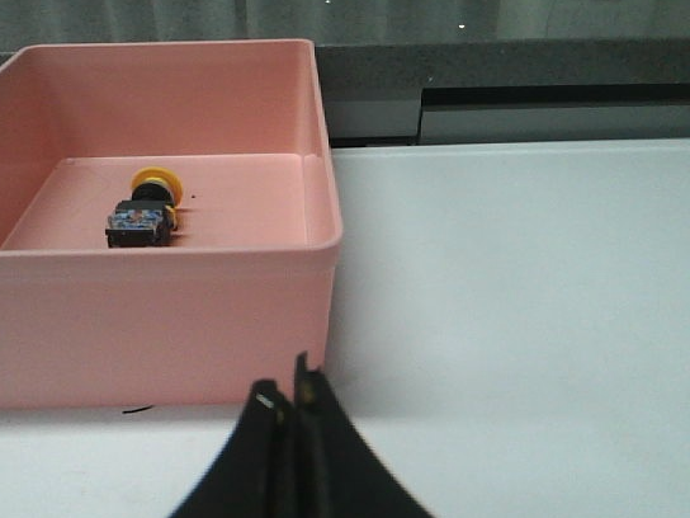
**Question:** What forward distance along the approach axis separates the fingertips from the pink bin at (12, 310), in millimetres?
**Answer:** 153 mm from the fingertips.

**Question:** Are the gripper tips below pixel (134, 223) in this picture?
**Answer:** Yes.

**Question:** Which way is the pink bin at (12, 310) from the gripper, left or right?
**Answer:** Easy: left.

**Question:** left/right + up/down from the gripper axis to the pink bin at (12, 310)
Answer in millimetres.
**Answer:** Move 123 mm left and 50 mm down.

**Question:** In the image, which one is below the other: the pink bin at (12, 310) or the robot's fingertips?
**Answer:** In the image, the robot's fingertips are below the pink bin at (12, 310).

